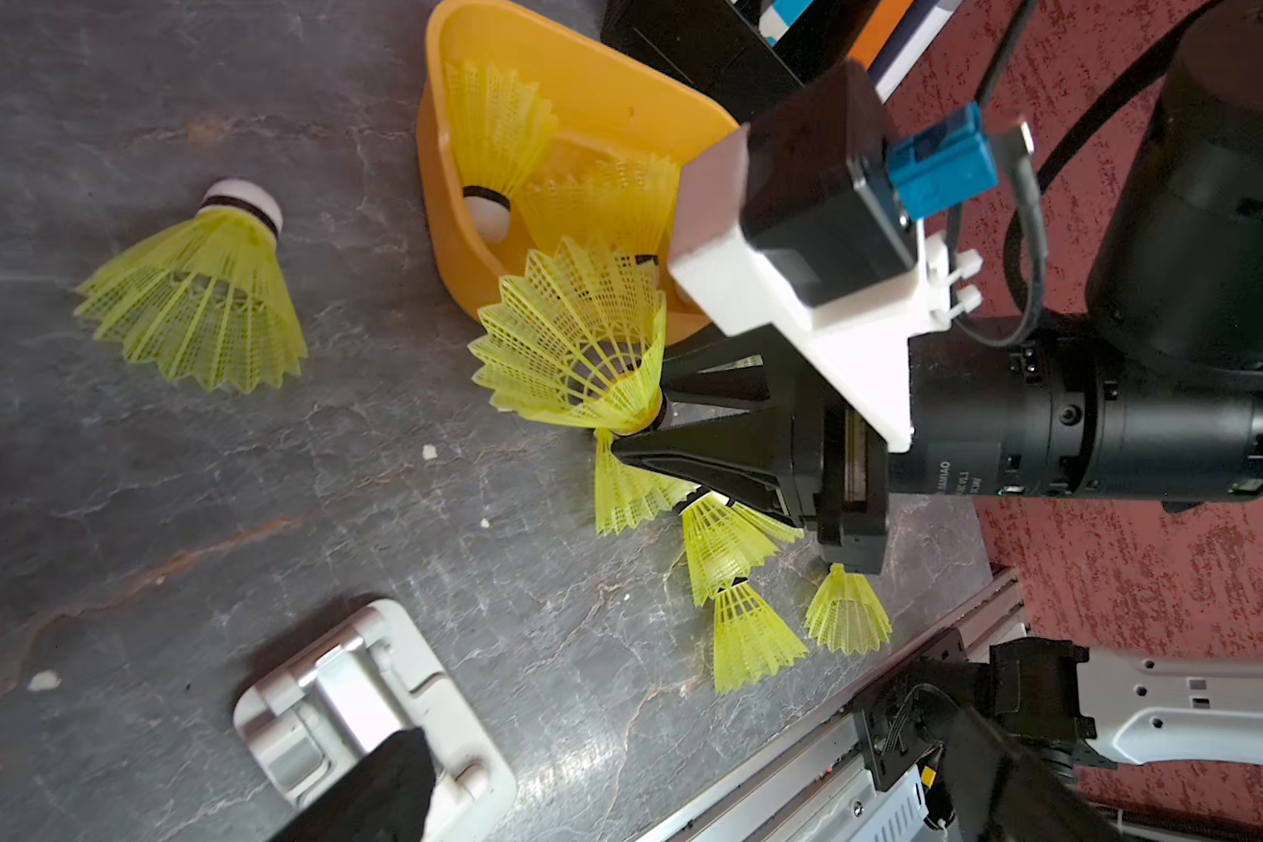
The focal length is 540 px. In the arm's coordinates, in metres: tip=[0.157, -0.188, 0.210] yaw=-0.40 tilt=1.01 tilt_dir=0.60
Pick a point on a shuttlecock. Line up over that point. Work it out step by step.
Shuttlecock: at (191, 299)
Spot straight below the gripper: (399, 686)
Error right in the picture ≈ -0.098 m
Error up in the picture ≈ 0.142 m
Picture right, in the arm's axes = (cos(yaw), sin(yaw)) = (cos(-0.40), sin(-0.40)) = (0.921, -0.389)
Picture up, in the arm's axes = (-sin(yaw), cos(yaw)) = (0.389, 0.921)
Move = error right × picture right + error up × picture up = -0.098 × (0.921, -0.389) + 0.142 × (0.389, 0.921) = (-0.035, 0.169) m
New position = tip + move = (0.157, -0.188) + (-0.035, 0.169) = (0.122, -0.019) m
Length of the move = √((-0.035)² + 0.169²) = 0.173 m
Already lined up (within 0.02 m)? 0.173 ≥ 0.02, so no
